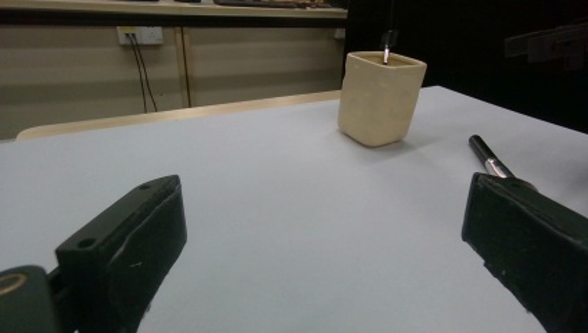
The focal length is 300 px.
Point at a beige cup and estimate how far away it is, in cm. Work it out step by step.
Position in the image: (380, 89)
Endpoints: (369, 146), (385, 66)
Size in pixels = sqrt((385 - 369)**2 + (146 - 66)**2) = 82 px
Actual size ~ 10.3 cm
Distance = focal length * actual size / size in pixels = 300 * 10.3 / 82 = 37.7 cm
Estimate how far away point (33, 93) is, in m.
1.166
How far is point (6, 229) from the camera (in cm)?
23.8
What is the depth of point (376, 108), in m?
0.371
